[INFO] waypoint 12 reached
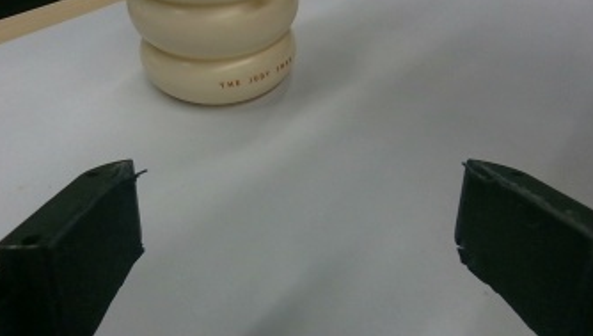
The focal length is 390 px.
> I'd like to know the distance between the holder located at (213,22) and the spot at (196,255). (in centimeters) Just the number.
12.2
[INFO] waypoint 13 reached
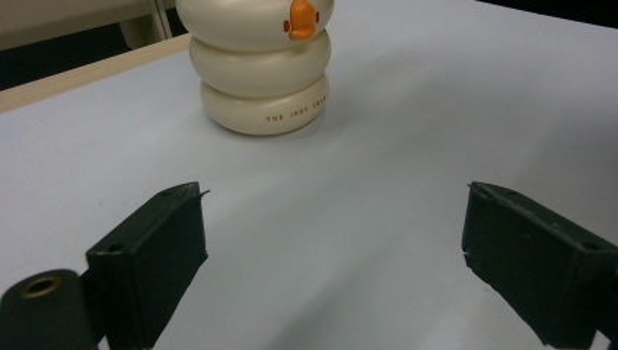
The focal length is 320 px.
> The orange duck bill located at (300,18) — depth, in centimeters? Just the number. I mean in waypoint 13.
18.6
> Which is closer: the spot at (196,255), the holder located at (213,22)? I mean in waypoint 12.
spot at (196,255)
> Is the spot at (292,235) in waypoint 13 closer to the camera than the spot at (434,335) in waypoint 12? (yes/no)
no
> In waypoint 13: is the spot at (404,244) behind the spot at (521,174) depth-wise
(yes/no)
no
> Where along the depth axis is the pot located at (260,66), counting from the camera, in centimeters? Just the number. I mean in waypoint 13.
20.7
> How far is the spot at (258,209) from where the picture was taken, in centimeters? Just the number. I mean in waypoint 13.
19.6
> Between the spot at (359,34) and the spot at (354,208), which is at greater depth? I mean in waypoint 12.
spot at (359,34)
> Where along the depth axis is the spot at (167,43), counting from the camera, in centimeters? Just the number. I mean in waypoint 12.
21.3
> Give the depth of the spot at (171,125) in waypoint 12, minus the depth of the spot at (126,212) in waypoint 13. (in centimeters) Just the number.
3.6
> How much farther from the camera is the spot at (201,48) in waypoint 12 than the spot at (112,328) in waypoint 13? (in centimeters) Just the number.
14.8
